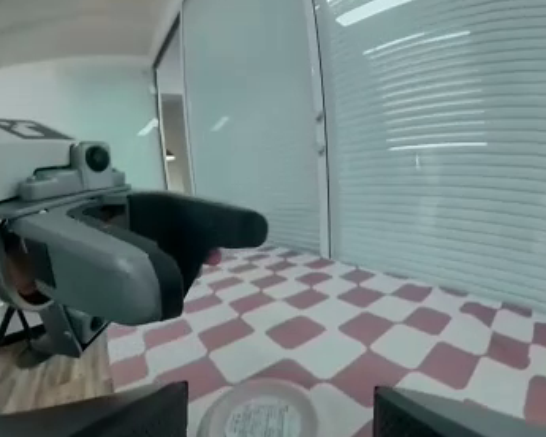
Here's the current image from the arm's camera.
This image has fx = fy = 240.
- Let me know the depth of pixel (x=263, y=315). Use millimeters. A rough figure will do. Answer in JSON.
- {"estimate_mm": 445}
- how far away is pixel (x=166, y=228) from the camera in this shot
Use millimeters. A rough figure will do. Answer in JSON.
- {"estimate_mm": 158}
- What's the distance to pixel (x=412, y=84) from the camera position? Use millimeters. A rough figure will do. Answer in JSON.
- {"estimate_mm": 512}
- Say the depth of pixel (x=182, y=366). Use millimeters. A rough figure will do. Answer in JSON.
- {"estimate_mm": 308}
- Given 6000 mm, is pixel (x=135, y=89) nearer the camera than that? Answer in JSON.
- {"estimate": true}
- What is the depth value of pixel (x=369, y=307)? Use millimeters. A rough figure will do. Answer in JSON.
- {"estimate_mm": 438}
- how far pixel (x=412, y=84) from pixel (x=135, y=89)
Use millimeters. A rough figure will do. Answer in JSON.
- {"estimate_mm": 2834}
